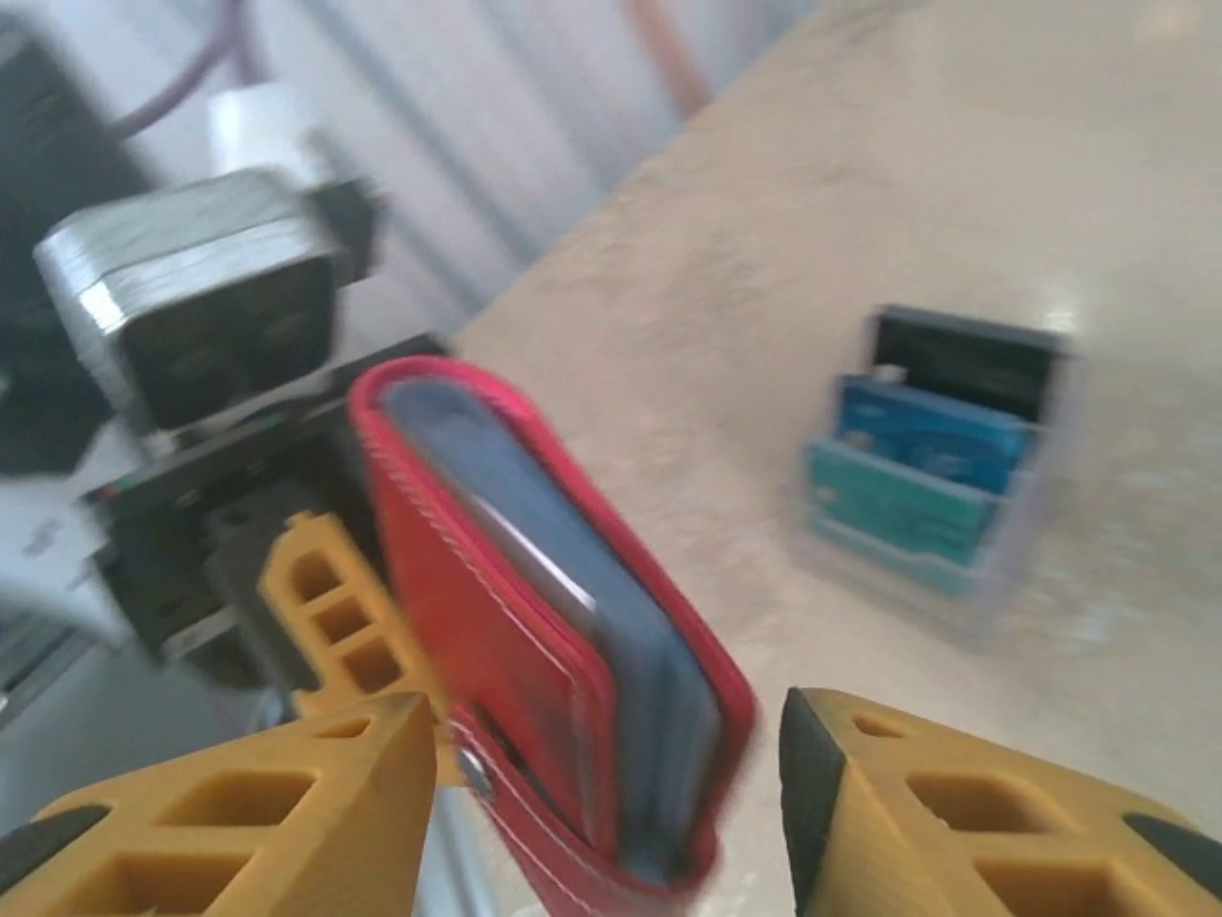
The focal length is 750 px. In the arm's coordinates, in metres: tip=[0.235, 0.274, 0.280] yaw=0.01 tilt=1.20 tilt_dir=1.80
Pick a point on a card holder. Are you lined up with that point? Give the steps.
Card holder: pixel (527, 682)
Where the gripper would land, going straight down: (612, 725)
Gap right in the picture ≈ -0.009 m
Gap up in the picture ≈ 0.005 m
Picture right, in the arm's axes = (cos(yaw), sin(yaw)) = (cos(0.01), sin(0.01)) = (1.000, 0.010)
Picture up, in the arm's axes = (-sin(yaw), cos(yaw)) = (-0.010, 1.000)
Move = gap right × picture right + gap up × picture up = -0.009 × (1.000, 0.010) + 0.005 × (-0.010, 1.000) = (-0.009, 0.005) m
Goal = tip + move = (0.235, 0.274) + (-0.009, 0.005) = (0.226, 0.279) m
Distance to move = √((-0.009)² + 0.005²) = 0.010 m
Lined up (within 0.02 m)? 0.010 < 0.02, so yes
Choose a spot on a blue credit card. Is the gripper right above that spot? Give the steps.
Blue credit card: pixel (957, 440)
Where the gripper would land, going straight down: (612, 725)
Gap right in the picture ≈ 0.053 m
Gap up in the picture ≈ 0.179 m
Picture right, in the arm's axes = (cos(yaw), sin(yaw)) = (cos(0.01), sin(0.01)) = (1.000, 0.010)
Picture up, in the arm's axes = (-sin(yaw), cos(yaw)) = (-0.010, 1.000)
Move = gap right × picture right + gap up × picture up = 0.053 × (1.000, 0.010) + 0.179 × (-0.010, 1.000) = (0.051, 0.180) m
Goal = tip + move = (0.235, 0.274) + (0.051, 0.180) = (0.286, 0.454) m
Distance to move = √(0.051² + 0.180²) = 0.187 m
Lined up (within 0.02 m)? 0.187 ≥ 0.02, so no
